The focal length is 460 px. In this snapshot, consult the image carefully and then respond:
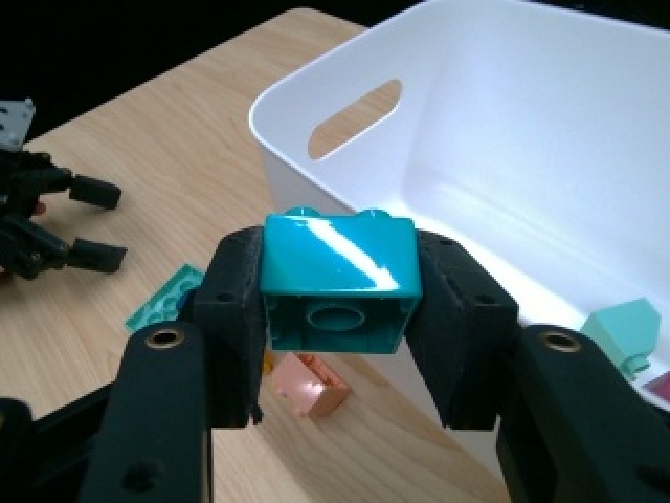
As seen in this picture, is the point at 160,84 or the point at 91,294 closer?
the point at 91,294

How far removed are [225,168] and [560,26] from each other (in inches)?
11.27

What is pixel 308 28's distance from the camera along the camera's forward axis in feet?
1.98

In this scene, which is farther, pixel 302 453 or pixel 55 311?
pixel 55 311

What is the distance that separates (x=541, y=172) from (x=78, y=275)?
1.165ft

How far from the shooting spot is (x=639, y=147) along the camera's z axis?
0.26 m

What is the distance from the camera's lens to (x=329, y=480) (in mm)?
246

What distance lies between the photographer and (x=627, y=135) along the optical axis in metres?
0.26

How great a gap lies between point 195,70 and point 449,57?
1.207 ft

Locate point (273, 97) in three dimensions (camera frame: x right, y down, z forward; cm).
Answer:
(-3.2, -7.8, 22.9)

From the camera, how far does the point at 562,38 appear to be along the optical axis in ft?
0.85

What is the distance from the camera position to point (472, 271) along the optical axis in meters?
0.09

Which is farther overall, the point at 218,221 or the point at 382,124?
the point at 218,221

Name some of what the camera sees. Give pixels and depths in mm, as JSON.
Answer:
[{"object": "teal brick", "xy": [338, 281], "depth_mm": 94}, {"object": "mint-green house-shaped block", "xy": [627, 332], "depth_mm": 254}]

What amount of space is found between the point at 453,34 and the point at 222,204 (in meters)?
0.22

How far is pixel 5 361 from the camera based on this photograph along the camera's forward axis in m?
0.31

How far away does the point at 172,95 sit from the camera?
0.52m

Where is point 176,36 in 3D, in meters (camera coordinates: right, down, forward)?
(-0.310, -0.421, 0.866)
